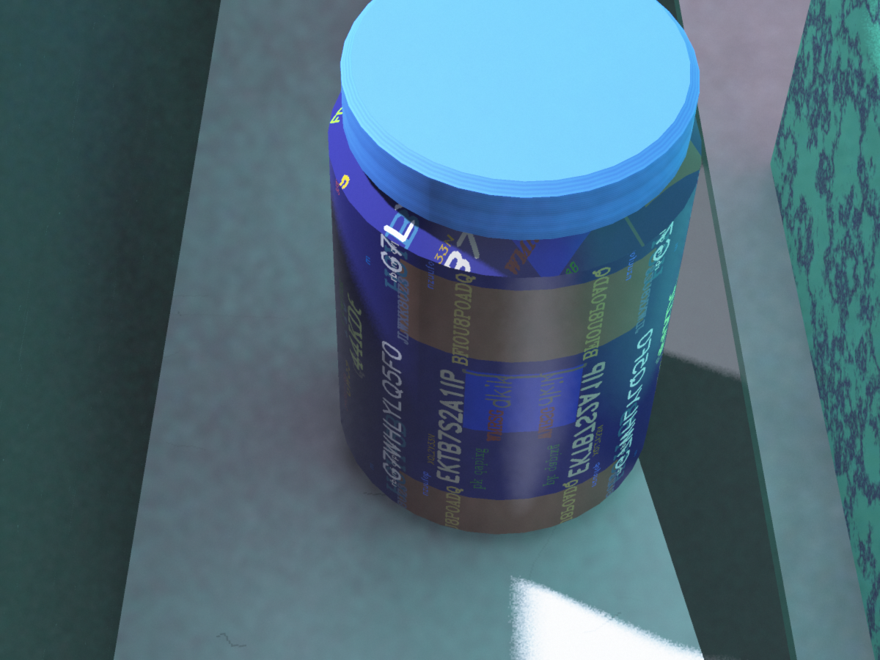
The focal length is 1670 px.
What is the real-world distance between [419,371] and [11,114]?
0.105 meters

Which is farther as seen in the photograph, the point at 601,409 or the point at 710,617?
the point at 710,617

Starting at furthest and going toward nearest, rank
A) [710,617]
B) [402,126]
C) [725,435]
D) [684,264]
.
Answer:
1. [684,264]
2. [725,435]
3. [710,617]
4. [402,126]

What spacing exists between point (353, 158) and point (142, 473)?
0.354ft

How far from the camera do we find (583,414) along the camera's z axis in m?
0.341

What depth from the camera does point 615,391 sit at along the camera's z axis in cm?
34.1

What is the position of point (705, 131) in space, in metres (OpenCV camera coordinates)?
(0.251, -0.187, 1.576)

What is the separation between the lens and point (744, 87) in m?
1.615

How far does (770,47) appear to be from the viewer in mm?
1652

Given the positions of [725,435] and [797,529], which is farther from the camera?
[797,529]

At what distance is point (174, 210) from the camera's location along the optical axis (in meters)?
0.418

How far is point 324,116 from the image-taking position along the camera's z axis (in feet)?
1.509

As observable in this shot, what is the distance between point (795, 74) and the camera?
1.453 meters

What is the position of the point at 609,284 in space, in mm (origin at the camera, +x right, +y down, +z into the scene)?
(32, -8, 310)

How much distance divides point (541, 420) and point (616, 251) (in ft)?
0.156

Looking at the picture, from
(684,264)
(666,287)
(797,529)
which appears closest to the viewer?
(666,287)

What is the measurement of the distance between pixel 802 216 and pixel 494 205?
1.182 metres

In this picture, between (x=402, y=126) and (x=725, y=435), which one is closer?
(x=402, y=126)

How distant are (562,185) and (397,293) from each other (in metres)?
0.044

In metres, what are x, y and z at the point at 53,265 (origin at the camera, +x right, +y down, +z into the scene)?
(-0.067, -0.011, 0.288)

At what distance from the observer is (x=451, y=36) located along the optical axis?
1.026ft

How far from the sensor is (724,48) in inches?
64.94
